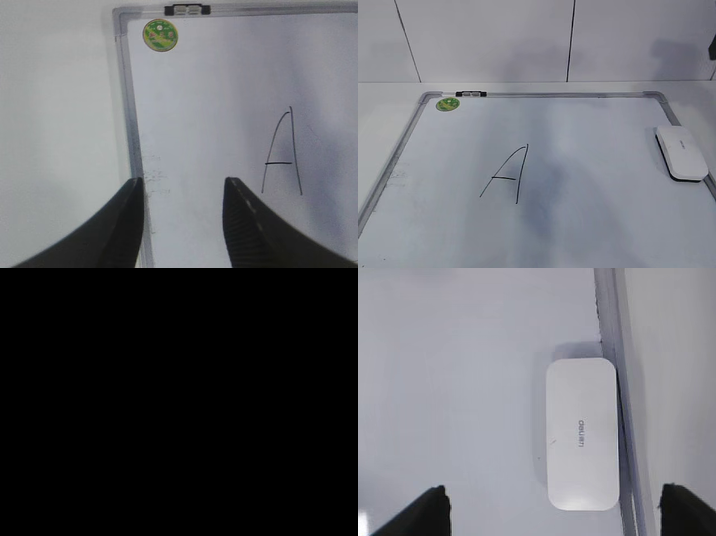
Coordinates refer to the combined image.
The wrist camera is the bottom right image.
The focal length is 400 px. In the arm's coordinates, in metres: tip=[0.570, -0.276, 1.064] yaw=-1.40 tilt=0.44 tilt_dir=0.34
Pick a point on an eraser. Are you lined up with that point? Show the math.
Eraser: at (581, 434)
Spot straight below the gripper: (569, 458)
Offset right in the picture ≈ 0.011 m
Offset up in the picture ≈ 0.020 m
Picture right, in the arm's axes = (cos(yaw), sin(yaw)) = (cos(-1.40), sin(-1.40)) = (0.170, -0.985)
Picture up, in the arm's axes = (-sin(yaw), cos(yaw)) = (0.985, 0.170)
Move = offset right × picture right + offset up × picture up = 0.011 × (0.170, -0.985) + 0.020 × (0.985, 0.170) = (0.022, -0.007) m
Goal = tip + move = (0.570, -0.276) + (0.022, -0.007) = (0.592, -0.283) m
Distance to move = √(0.022² + (-0.007)²) = 0.023 m
Lined up (within 0.02 m)? 0.023 ≥ 0.02, so no
